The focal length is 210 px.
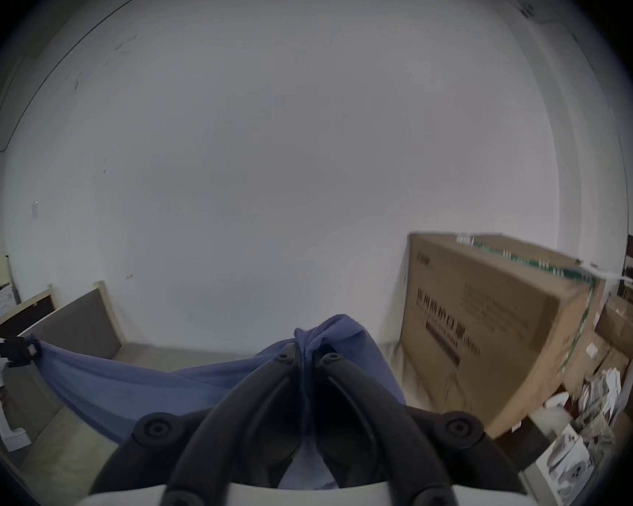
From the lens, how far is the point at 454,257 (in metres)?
0.484

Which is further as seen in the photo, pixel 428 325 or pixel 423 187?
pixel 423 187

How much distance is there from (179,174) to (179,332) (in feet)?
2.330

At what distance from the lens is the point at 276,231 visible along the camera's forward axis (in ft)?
2.367

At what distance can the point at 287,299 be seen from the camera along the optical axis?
2.572 feet

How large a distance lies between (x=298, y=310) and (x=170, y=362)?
65.3cm

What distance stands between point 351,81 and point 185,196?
76.8cm

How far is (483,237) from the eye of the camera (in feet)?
2.371

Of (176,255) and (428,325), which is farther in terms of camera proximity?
(176,255)

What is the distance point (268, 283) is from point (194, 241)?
13.04 inches

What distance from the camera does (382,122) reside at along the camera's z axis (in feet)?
2.123

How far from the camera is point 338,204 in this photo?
27.99 inches

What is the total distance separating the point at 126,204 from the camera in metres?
0.641

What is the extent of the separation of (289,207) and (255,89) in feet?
1.579

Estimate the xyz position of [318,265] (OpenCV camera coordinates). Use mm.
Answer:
(6, 46, 759)

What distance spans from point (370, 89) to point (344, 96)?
112 mm

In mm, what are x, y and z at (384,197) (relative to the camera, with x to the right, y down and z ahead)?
(247, -201, 712)

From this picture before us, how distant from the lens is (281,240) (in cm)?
73.0

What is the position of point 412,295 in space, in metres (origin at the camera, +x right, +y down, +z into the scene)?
(0.376, 0.164, 0.747)

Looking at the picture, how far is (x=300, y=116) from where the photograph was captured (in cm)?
63.2

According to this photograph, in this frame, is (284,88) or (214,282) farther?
(214,282)
